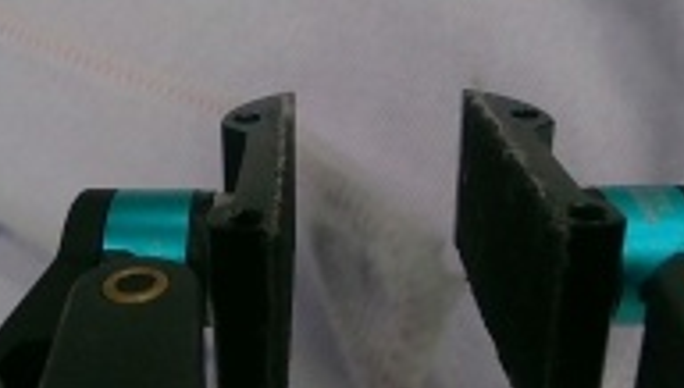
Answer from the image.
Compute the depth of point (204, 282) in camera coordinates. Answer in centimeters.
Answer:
about 7.9 centimeters
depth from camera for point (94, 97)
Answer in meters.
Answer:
about 0.170 meters
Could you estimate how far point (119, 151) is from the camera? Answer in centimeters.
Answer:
about 16.3 centimeters
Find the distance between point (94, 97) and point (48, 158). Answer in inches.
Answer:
about 0.7 inches
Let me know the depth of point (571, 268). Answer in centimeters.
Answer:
about 7.6 centimeters
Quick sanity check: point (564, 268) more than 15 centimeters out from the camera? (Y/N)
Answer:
N
